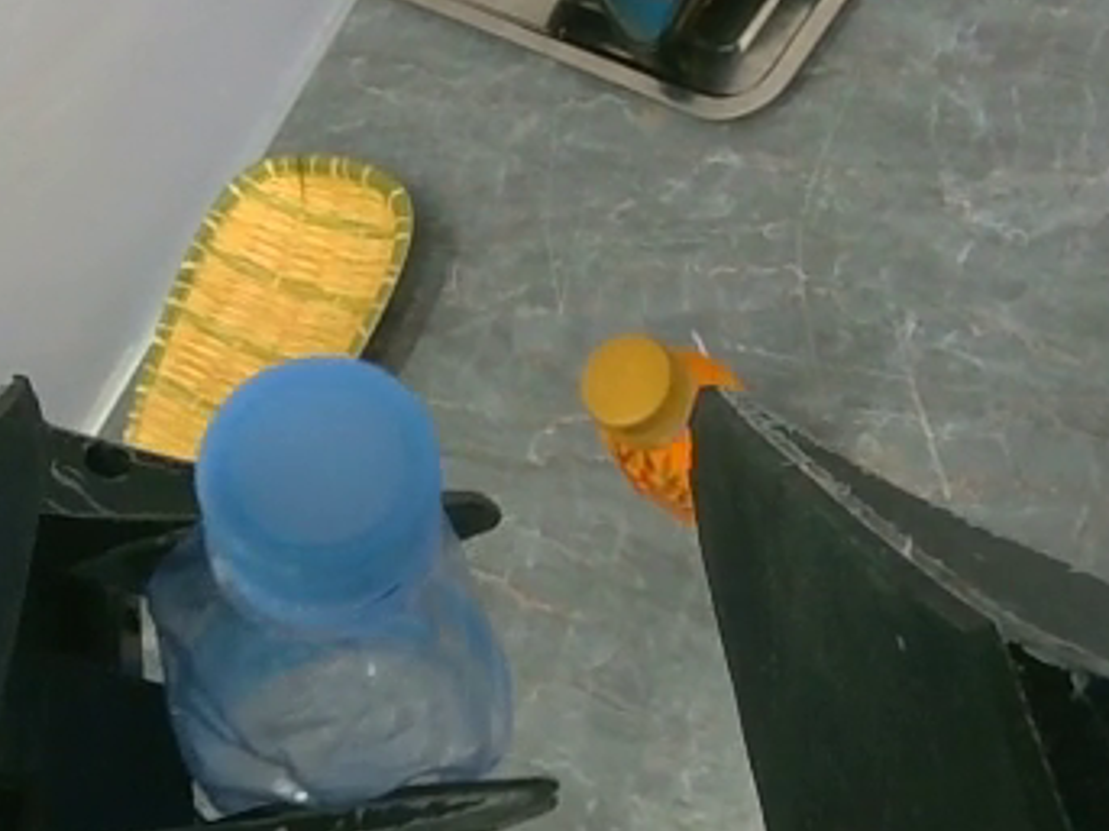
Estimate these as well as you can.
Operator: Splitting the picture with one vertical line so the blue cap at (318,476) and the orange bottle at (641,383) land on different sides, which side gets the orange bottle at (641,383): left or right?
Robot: right
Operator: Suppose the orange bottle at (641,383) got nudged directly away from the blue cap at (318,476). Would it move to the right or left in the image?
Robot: right
